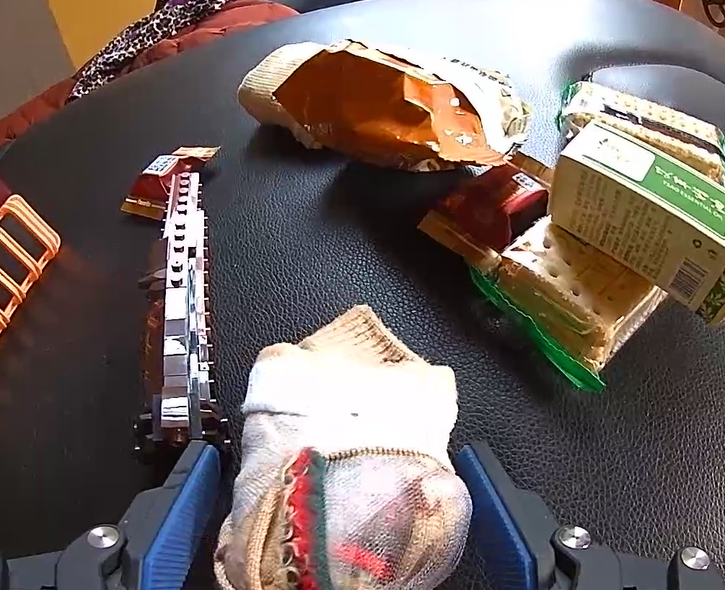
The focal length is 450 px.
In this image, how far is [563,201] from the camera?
13.5 centimetres

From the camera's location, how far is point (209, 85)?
334mm

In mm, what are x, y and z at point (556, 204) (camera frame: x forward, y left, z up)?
(138, -66, 31)

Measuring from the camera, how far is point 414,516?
0.087m

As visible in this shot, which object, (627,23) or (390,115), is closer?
(390,115)

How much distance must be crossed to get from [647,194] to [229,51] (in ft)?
1.338

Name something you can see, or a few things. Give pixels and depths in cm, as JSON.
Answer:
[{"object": "long brown brick model", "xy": [183, 294], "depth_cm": 15.4}, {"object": "rolled sock", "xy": [345, 474], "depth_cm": 9.3}, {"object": "green carton", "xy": [648, 214], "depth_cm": 11.1}, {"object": "small wrapper", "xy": [165, 178], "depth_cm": 22.6}, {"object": "orange snack bag", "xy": [381, 113], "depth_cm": 16.1}]

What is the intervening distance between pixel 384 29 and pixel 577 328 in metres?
0.327

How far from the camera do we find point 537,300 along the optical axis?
13.5cm

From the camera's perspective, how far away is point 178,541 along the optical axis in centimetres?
7.6

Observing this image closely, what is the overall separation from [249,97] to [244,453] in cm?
21.5

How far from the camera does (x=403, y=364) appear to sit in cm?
11.8

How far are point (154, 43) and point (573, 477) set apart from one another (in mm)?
790

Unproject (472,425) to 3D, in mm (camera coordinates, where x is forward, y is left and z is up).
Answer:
(128, -34, -39)

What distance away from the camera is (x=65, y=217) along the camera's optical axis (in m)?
0.260

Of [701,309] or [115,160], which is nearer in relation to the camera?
[701,309]

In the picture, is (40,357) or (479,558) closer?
(479,558)

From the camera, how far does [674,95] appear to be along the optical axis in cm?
23.0
